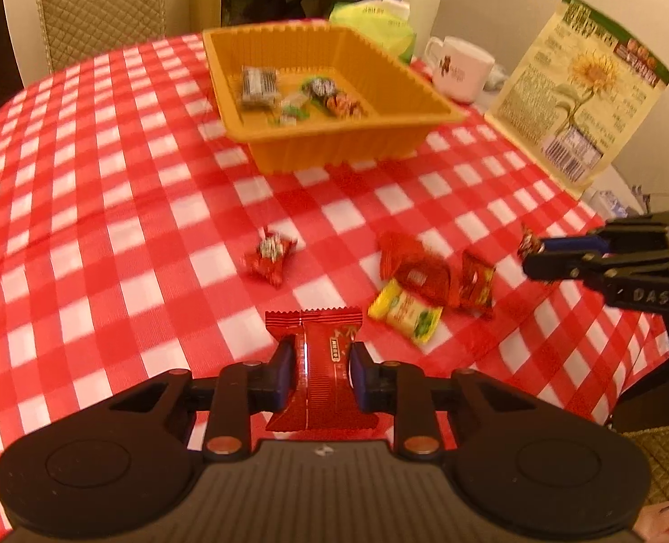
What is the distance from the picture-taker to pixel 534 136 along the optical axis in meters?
0.388

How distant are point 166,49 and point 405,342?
56.4 cm

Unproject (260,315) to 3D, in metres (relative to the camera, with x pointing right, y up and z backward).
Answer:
(-0.048, -0.029, -0.214)

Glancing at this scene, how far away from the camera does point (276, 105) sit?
0.340 meters

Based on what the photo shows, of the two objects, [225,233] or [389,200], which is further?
[389,200]

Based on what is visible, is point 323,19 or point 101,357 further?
point 323,19

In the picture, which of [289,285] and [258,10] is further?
[258,10]

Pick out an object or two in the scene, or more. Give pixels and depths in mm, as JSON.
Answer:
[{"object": "checked tablecloth", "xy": [107, 207], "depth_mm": 234}, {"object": "flat red packet", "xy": [319, 379], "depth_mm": 139}]

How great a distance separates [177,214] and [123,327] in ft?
0.327

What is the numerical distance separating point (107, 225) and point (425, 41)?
0.598m

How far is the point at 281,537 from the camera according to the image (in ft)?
0.124

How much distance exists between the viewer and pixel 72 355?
169 mm

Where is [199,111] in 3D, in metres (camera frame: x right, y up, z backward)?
(-0.150, 0.180, -0.325)

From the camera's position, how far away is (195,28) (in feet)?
3.074

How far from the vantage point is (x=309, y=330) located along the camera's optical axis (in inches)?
6.10

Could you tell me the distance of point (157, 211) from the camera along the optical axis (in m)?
0.240

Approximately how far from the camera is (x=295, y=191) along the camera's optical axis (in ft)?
0.907

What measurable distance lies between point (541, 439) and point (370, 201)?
25.2 centimetres
